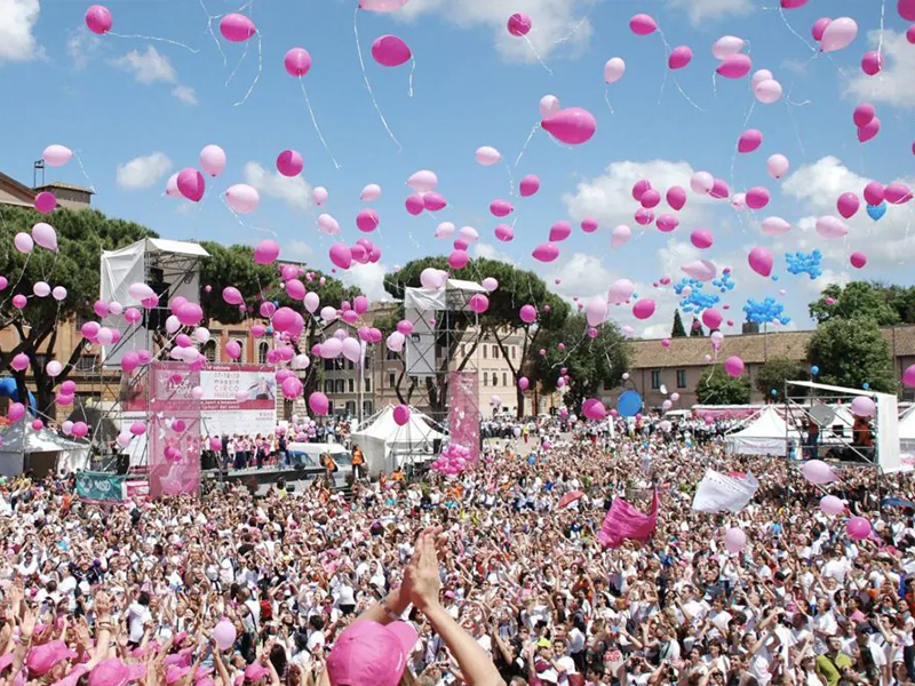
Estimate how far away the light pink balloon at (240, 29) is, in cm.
754.7
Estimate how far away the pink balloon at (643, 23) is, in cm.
774.8
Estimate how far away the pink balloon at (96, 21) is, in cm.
799.2
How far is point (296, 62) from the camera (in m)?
8.328
